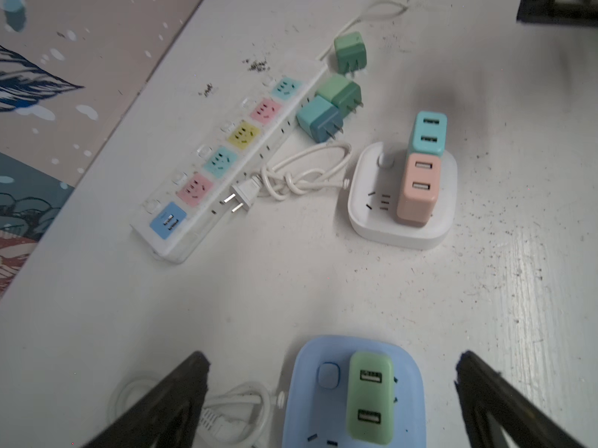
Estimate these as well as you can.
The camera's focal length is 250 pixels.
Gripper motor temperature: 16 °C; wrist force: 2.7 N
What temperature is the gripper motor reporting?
The gripper motor is reporting 16 °C.
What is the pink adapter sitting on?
The square white outlet block
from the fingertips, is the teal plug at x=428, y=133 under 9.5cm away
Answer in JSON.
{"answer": false}
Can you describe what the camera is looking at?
The camera looks down at a pale surface with a long white strip of colorful outlets, a square white outlet block and a light blue one. Several pastel plug adapters are around, some loose and some sitting on the outlet blocks. Two dark, blurry gripper fingers show at the bottom.
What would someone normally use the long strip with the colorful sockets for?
It is used to plug several electrical devices into power at once.
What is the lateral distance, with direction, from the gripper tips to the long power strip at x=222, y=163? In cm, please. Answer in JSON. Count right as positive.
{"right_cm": -12.4}
